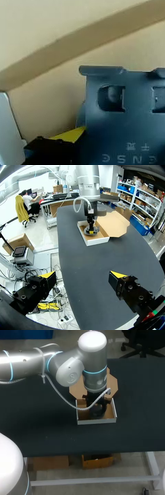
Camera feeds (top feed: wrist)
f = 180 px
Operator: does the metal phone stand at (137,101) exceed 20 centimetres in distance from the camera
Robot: No.
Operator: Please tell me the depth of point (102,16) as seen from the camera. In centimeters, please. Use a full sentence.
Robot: From where the picture was taken, point (102,16) is about 10.8 centimetres away.
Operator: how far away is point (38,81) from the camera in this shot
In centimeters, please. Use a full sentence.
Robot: Point (38,81) has a depth from the camera of 16.0 centimetres.
